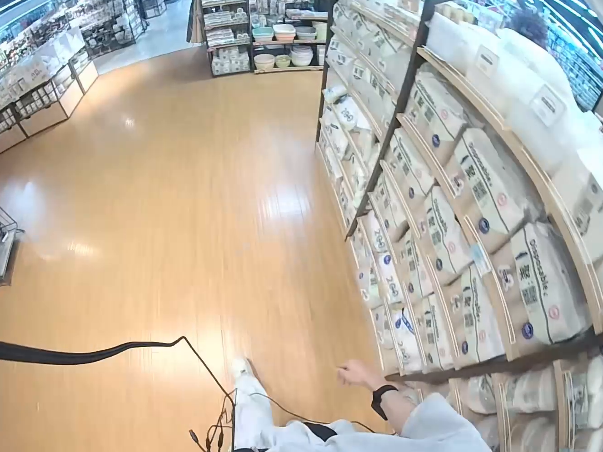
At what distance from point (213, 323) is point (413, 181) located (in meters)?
1.255

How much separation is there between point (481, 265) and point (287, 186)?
5.122 feet

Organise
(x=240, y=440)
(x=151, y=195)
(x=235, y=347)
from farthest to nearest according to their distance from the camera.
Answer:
(x=151, y=195) > (x=235, y=347) > (x=240, y=440)

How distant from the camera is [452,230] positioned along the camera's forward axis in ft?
2.466

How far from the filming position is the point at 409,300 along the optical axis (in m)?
1.018

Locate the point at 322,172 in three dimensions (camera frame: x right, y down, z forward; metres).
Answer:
(0.166, -0.410, 2.128)

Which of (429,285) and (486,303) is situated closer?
(486,303)

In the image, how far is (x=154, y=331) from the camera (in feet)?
4.877

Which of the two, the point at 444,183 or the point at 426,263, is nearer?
the point at 444,183

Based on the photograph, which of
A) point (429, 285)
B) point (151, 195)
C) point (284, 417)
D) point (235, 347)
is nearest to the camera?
point (429, 285)

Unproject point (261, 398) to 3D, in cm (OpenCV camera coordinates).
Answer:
(-15.5, 73.0, 101.9)

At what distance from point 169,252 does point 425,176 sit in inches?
61.54

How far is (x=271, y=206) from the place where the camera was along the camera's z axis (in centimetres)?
196.3

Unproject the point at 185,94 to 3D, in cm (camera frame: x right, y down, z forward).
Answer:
(-119.3, -143.3, 257.6)

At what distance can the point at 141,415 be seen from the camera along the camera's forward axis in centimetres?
110.8

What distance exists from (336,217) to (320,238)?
204 millimetres

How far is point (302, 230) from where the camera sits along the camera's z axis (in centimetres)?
186.6

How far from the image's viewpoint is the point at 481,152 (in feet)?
1.900

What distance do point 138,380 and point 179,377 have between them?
0.843 ft

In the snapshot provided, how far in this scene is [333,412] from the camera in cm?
125.7

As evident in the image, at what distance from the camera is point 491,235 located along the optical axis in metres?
0.582

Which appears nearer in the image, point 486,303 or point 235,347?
point 486,303

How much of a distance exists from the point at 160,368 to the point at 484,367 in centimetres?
158.7
